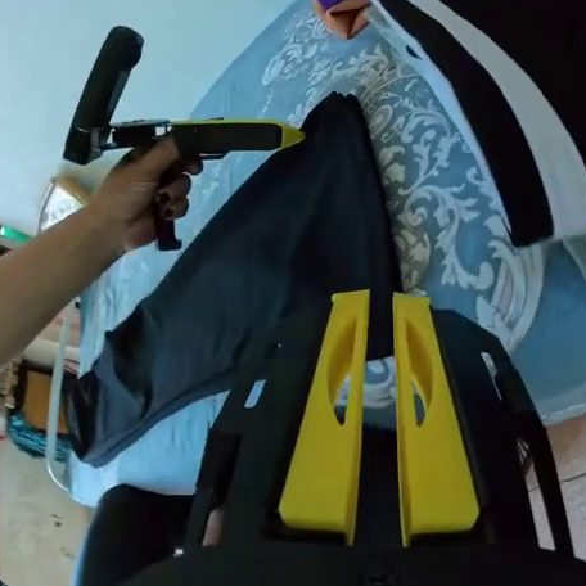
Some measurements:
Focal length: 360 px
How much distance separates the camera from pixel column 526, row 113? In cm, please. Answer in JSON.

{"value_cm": 11}

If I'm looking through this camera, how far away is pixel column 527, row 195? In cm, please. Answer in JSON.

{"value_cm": 11}

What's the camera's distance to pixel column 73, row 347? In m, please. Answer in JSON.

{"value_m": 2.83}

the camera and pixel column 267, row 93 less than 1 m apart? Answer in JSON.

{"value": true}

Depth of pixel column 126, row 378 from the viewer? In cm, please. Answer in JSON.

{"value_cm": 81}

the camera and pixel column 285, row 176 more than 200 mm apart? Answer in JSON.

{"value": true}

